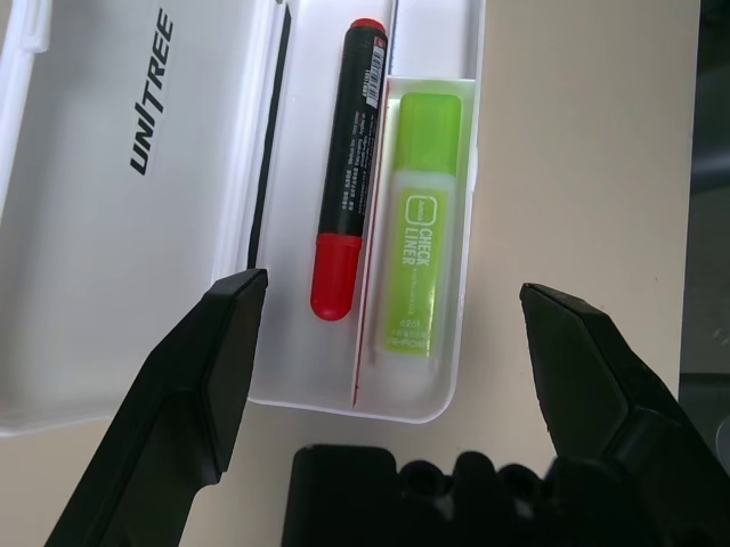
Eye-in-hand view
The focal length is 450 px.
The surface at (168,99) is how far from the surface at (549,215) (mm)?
roughly 147 millimetres

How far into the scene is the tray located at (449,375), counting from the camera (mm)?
roughly 170 millimetres

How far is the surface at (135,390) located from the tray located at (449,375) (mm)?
roughly 119 millimetres

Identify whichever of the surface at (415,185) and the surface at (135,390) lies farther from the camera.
the surface at (415,185)

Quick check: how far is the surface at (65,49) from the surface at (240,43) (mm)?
roughly 79 millimetres

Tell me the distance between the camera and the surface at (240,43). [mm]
roughly 178 millimetres

